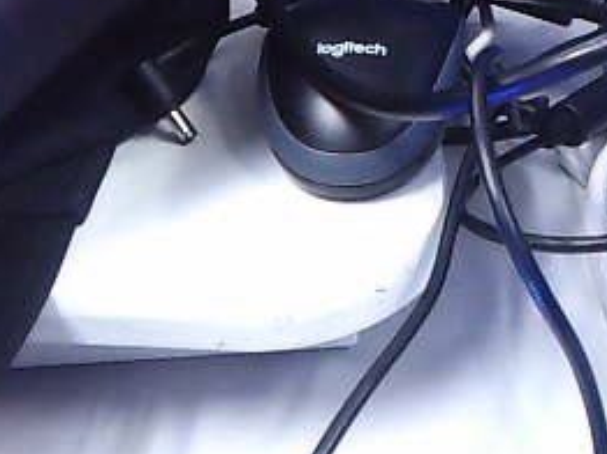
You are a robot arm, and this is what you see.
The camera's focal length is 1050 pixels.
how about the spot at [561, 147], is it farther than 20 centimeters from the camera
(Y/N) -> Y.
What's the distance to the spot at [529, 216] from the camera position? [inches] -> 15.2 inches.
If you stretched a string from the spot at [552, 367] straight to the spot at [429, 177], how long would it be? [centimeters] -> 7.2 centimeters.
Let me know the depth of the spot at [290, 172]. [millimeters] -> 313 millimeters.
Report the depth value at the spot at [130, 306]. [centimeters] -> 28.4 centimeters.
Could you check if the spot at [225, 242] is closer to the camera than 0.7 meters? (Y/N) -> Y.
